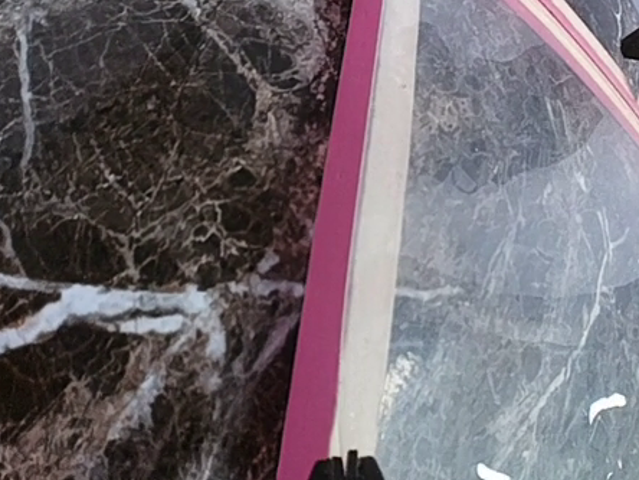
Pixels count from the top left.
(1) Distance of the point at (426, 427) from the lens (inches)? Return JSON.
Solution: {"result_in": 5.9}
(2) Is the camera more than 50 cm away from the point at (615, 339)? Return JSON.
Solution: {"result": false}
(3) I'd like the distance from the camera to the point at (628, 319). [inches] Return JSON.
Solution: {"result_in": 10.4}
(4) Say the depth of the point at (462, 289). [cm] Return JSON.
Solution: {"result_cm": 16.8}
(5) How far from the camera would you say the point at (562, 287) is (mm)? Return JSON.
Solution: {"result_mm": 214}
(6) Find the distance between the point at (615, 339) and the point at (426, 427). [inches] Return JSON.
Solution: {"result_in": 6.7}
